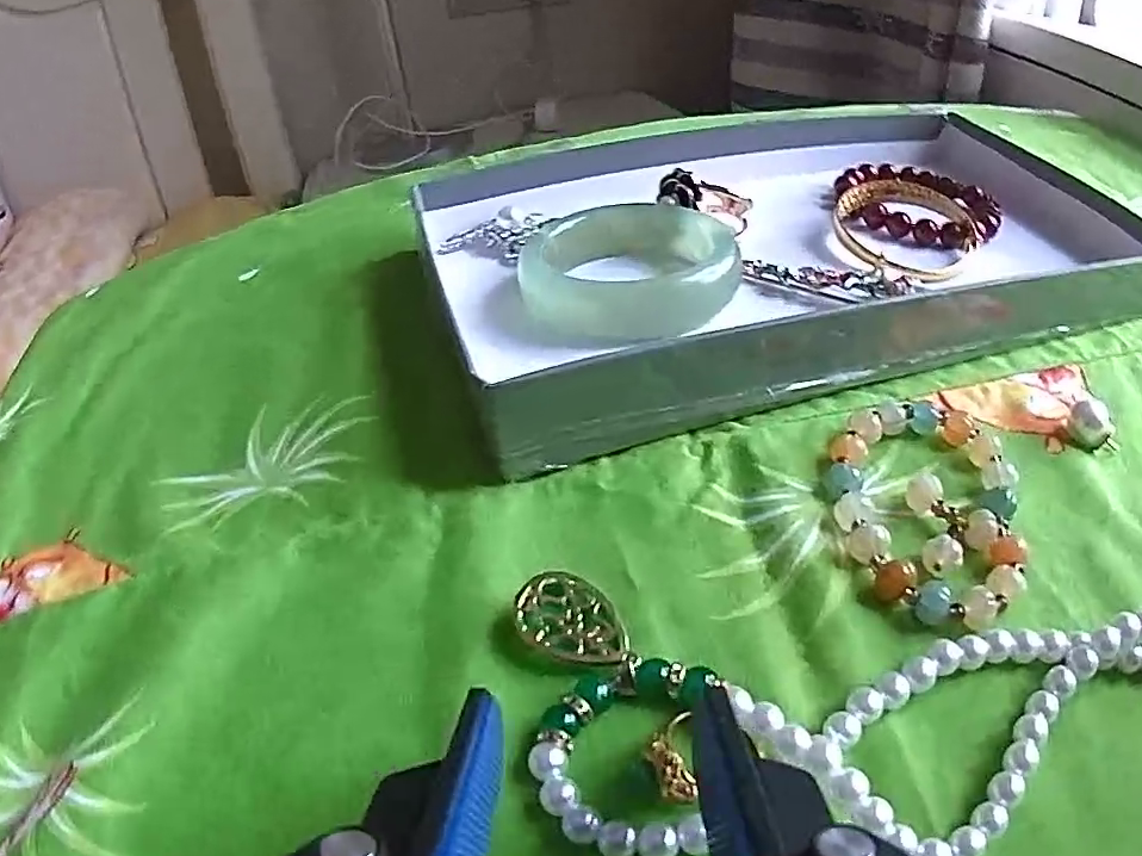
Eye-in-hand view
- With the gripper opened to 0.98 cm, will the gold pendant at x=572, y=624 fit between the fingers? True or false?
- false
- What distance is the gold pendant at x=572, y=624 from the camera at? Use cm. A rough figure will do.
- 16 cm
- Q: distance between the green bedspread at x=268, y=606 and the grey jewelry box at x=841, y=367? Use cm. A rough figure will do.
- 17 cm
